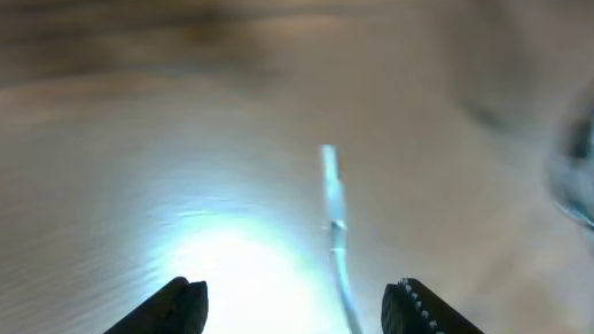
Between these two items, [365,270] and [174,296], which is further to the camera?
[365,270]

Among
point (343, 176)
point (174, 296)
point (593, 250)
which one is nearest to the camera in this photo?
point (174, 296)

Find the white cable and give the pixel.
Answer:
(335, 231)

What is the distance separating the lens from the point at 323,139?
0.20 meters

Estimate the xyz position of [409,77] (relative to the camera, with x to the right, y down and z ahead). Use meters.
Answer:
(0.062, -0.049, 0.205)

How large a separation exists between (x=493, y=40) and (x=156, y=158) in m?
0.20

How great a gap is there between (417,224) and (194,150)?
0.14m

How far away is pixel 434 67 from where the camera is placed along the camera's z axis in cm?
20.9

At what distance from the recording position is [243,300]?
20.3 cm

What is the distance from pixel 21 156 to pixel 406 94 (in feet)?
0.62

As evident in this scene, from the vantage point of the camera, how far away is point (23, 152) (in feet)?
0.51

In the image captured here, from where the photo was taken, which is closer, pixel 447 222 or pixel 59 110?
pixel 59 110

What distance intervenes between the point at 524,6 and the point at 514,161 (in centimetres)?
9.5

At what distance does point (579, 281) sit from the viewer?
0.962 feet

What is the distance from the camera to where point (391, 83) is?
0.20 metres

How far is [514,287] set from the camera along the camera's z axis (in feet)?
0.89

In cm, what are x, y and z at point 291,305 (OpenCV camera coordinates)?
(-0.3, 8.0, 21.4)

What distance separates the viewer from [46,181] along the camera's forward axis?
0.527 ft
